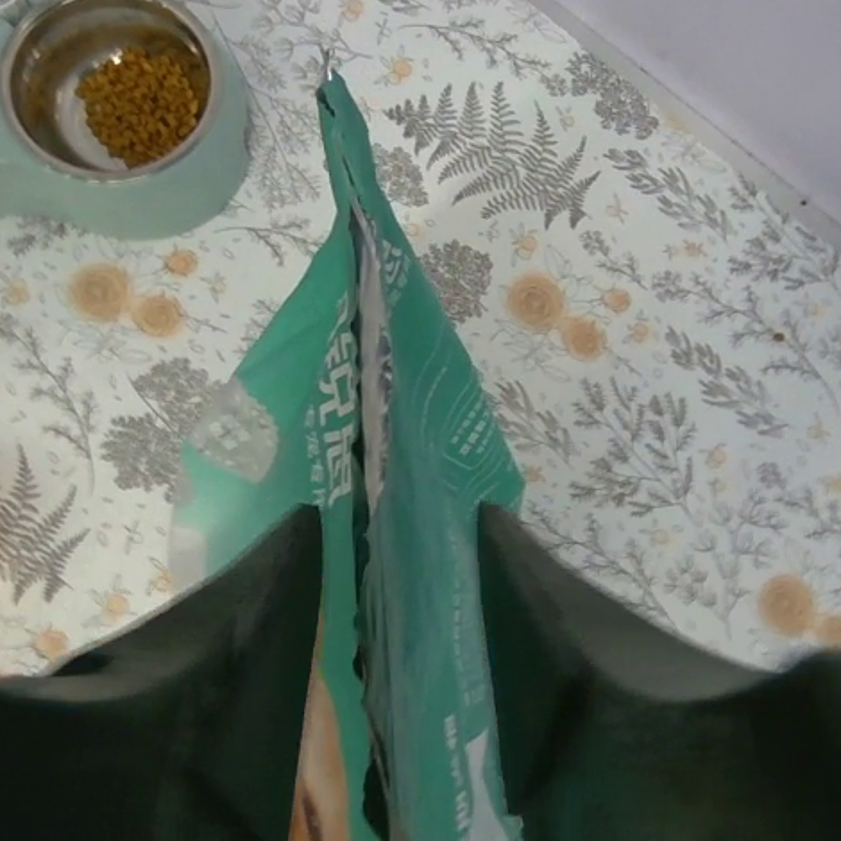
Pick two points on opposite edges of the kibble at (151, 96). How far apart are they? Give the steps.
Physical size ≈ 7.3 cm
Endpoints: (95, 136), (186, 72)
Size in pixels = sqrt((186 - 95)^2 + (136 - 72)^2) = 111 px
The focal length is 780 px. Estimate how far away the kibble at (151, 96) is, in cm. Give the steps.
Distance = focal length * physical size / size in pixels = 780 * 7.3 / 111 = 51.3 cm
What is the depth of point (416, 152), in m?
0.541
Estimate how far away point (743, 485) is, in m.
0.525
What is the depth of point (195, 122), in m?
0.508
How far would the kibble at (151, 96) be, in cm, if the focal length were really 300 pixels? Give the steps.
Distance = focal length * physical size / size in pixels = 300 * 7.3 / 111 = 19.7 cm
